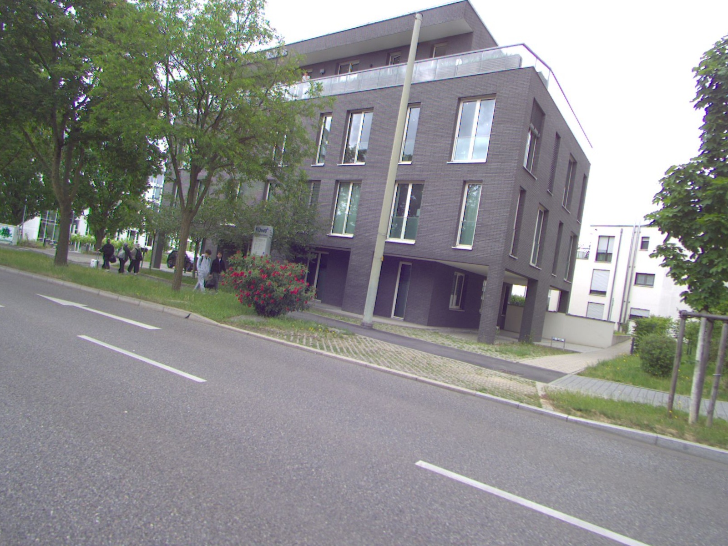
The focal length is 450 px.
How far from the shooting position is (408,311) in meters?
21.0

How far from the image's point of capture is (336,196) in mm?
22877

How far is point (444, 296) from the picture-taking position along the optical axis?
21262 millimetres

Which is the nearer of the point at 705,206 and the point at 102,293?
the point at 705,206

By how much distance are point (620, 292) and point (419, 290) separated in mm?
24739

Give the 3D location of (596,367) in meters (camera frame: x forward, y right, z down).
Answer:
(12.47, 6.63, 2.60)

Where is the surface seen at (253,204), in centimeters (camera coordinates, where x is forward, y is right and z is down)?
(2156, -519, -311)

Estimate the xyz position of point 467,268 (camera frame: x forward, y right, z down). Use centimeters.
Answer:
(2147, 500, -20)

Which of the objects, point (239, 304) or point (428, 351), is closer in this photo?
point (428, 351)

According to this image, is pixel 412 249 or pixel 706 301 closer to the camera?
pixel 706 301

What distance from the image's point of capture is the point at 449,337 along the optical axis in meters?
16.7

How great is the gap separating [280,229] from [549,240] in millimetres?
12766

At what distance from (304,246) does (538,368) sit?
13128mm

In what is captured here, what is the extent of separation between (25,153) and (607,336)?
31612mm

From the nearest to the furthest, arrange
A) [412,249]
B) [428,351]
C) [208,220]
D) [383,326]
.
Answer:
[428,351], [383,326], [412,249], [208,220]

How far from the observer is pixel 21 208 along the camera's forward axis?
36482 mm

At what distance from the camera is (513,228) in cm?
1754

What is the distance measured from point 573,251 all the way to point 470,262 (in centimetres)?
1174

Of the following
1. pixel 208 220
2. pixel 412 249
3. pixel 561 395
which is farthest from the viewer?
pixel 208 220

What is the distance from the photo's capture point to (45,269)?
16.2m

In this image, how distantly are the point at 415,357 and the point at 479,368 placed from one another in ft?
5.06

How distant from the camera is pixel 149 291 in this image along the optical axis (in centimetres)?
1330

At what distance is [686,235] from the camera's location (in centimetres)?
706
